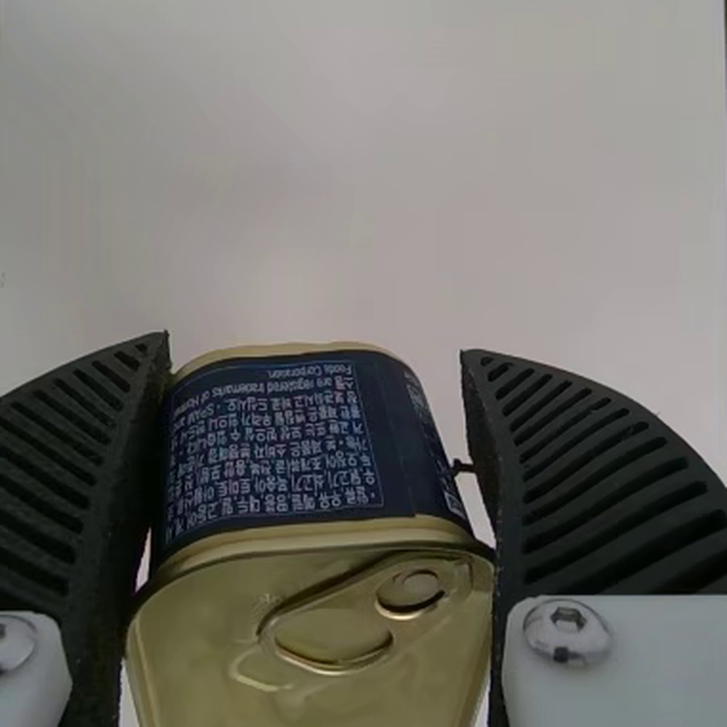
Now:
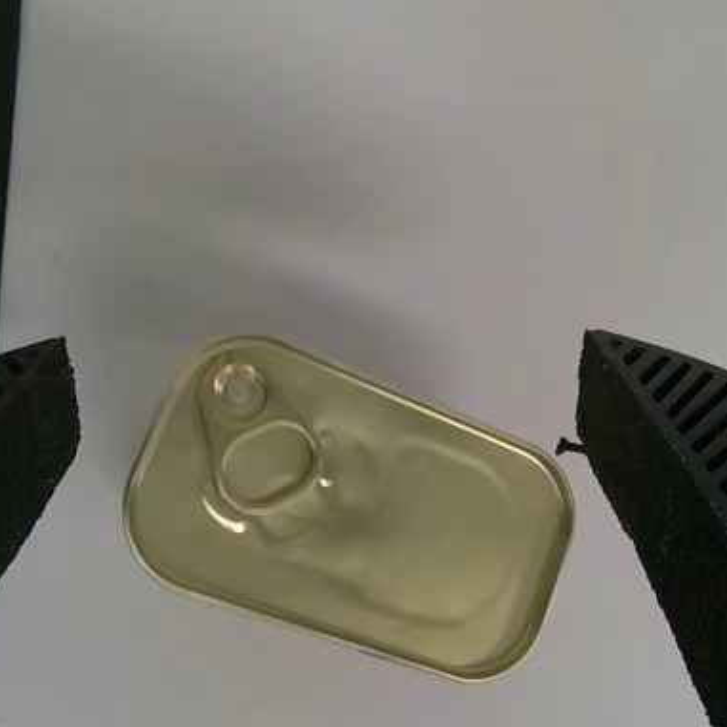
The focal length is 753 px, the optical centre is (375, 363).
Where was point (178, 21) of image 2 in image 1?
[115, 80]
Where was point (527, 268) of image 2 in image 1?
[425, 296]
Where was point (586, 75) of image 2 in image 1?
[483, 127]
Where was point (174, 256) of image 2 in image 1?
[108, 284]
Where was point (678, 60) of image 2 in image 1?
[567, 114]
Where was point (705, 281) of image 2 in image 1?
[588, 309]
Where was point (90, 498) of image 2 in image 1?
hidden
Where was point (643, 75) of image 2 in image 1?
[535, 127]
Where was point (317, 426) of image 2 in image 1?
hidden
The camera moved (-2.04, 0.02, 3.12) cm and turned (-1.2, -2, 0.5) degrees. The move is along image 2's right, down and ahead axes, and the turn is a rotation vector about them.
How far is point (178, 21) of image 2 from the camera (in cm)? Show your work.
Match in image 1: (115, 80)
Lens distortion: small
Corrected for the turn = (115, 80) rotated by (1.2, 2, -0.5) degrees = (140, 67)
Shift in y = 67 - 21 = 46 px
Pixels from centre = 67 - 363 = -296 px
Depth = (focal length * move down - pixels from centre * move ahead) / shift = (753 * 0.02 - (-296) * 3.12) / 46 = (15.06 - (-923.52)) / 46 = 938.58 / 46 = 20.4 cm
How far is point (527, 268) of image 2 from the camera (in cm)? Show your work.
Match in image 1: (425, 296)
Lens distortion: small
Corrected for the turn = (425, 296) rotated by (1.2, 2, -0.5) degrees = (451, 279)
Shift in x = 451 - 527 = -76 px
Pixels from centre = 451 - 375 = 76 px
Depth = (focal length * move right - pixels from centre * move ahead) / shift = (753 * (-2.04) - 76 * 3.12) / (-76) = (-1536.12 - 237.12) / (-76) = -1773.24 / (-76) = 23.3 cm
